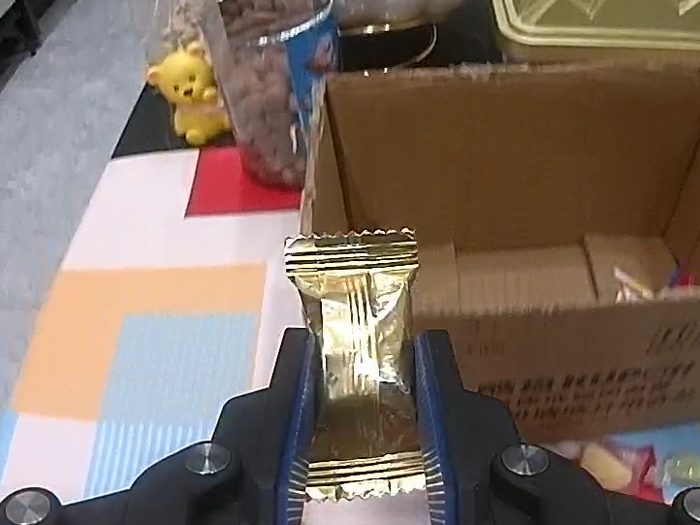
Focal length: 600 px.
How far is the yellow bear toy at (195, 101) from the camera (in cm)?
53.8
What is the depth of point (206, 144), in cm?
52.4
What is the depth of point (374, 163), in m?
0.345
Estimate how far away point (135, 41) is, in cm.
154.3
